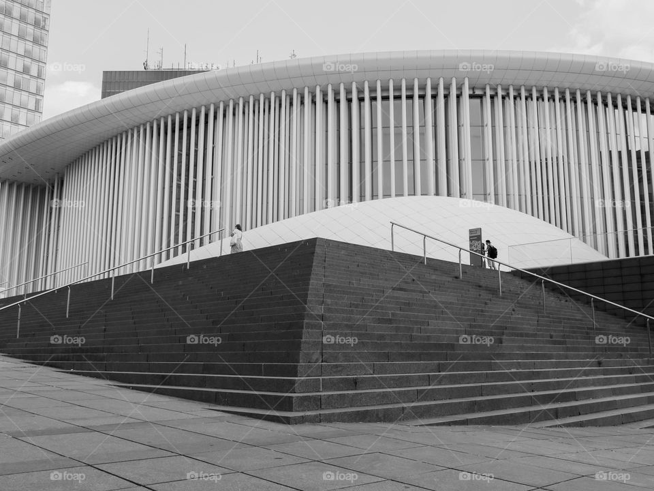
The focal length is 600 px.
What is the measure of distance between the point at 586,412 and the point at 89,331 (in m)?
9.97

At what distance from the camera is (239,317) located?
1042 cm

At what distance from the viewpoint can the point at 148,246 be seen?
3092cm

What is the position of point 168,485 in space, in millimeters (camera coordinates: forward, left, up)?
(3898, 1023, -1547)

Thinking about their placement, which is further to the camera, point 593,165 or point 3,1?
point 3,1

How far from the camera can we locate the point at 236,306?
10.9 meters

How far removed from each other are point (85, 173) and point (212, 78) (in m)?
13.2

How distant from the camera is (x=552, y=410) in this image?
8312 millimetres

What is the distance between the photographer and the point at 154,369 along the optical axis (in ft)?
31.3

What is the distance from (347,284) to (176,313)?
359 centimetres

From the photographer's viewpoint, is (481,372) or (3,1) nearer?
(481,372)

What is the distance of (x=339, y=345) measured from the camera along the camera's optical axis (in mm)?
8453

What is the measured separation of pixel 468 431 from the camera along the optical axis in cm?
673

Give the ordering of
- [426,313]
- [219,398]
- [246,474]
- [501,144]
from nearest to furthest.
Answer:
1. [246,474]
2. [219,398]
3. [426,313]
4. [501,144]

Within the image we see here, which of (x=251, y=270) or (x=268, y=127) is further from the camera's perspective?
(x=268, y=127)

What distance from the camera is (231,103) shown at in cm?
3027

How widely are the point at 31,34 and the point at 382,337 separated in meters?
68.7

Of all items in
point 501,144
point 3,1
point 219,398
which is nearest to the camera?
point 219,398

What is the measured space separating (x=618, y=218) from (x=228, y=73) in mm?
19741

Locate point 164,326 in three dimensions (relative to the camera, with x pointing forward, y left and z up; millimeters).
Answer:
(11539, 3107, -1557)

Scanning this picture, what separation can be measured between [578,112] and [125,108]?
22.9 m

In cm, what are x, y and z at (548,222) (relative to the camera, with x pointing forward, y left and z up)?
(2705, -991, 102)

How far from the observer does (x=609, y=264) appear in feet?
57.9
